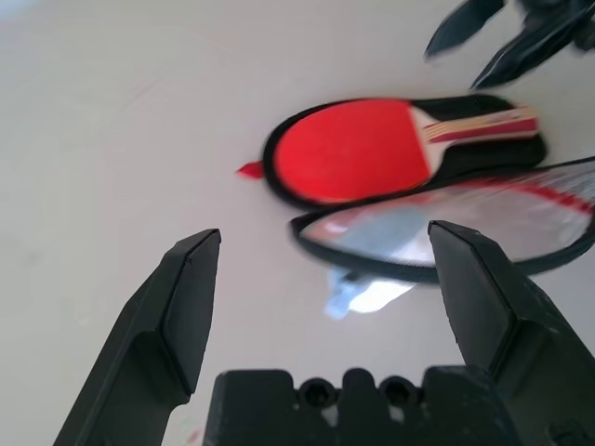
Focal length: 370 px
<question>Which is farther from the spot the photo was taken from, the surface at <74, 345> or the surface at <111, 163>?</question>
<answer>That's the surface at <111, 163>.</answer>
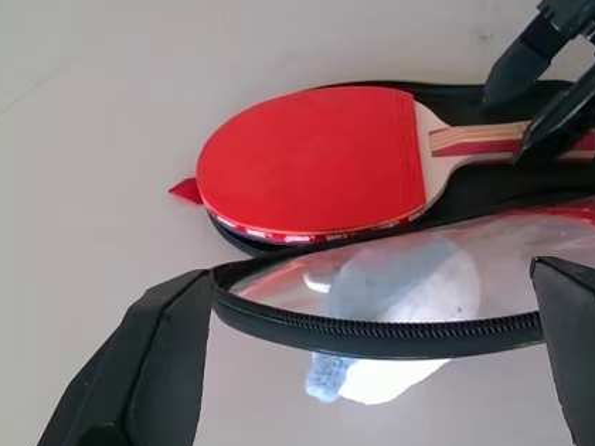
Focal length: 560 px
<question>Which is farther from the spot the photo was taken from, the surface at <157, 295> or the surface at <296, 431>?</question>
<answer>That's the surface at <296, 431>.</answer>
